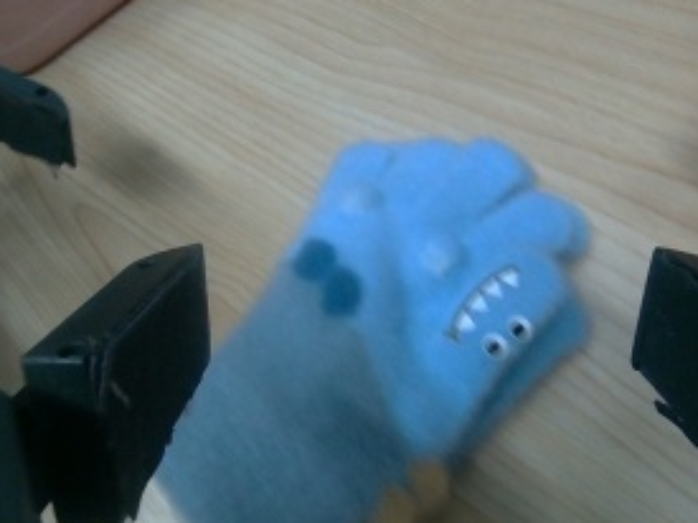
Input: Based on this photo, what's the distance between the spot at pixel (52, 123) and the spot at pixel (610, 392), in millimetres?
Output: 171 mm.
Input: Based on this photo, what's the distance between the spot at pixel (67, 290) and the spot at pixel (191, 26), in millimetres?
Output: 141 mm.
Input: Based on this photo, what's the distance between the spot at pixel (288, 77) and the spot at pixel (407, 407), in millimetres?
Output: 151 mm.
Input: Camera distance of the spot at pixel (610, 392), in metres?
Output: 0.138 m.
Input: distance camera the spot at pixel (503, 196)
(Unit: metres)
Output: 0.165 m.
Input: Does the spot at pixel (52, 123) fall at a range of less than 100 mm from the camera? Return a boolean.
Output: False
